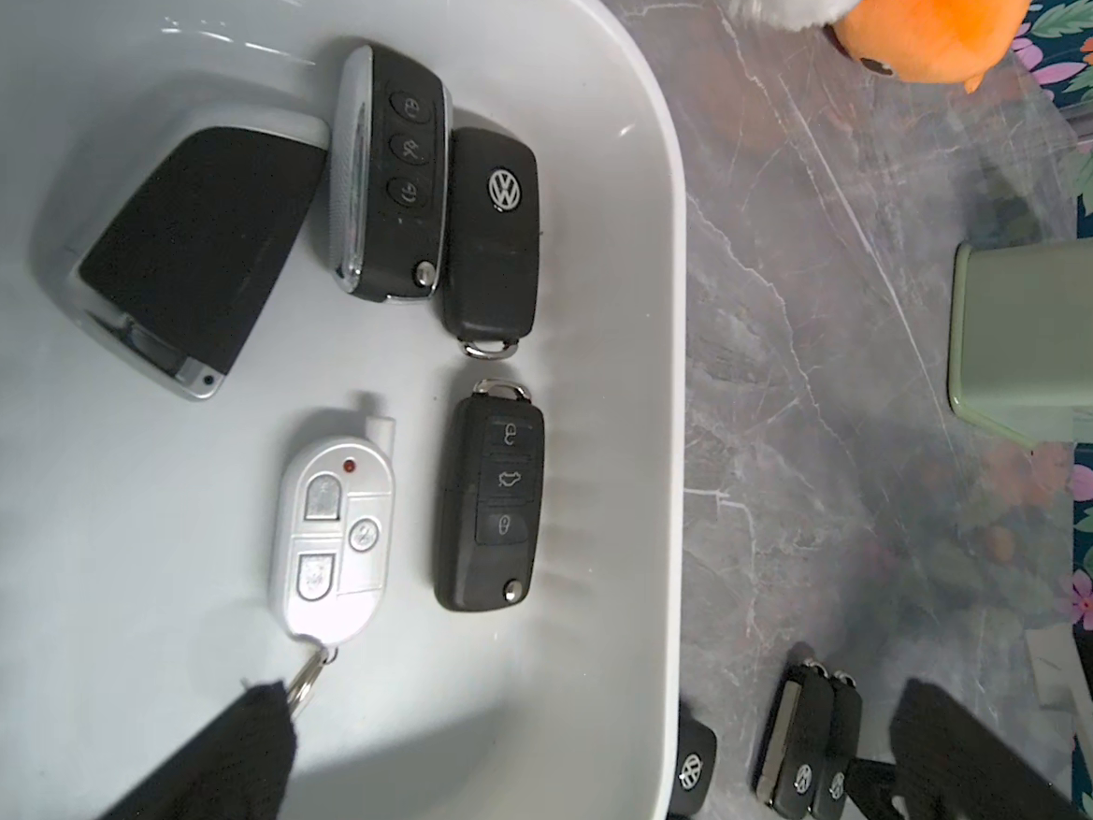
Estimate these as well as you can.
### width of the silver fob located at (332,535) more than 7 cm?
no

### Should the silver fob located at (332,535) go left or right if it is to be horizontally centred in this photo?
right

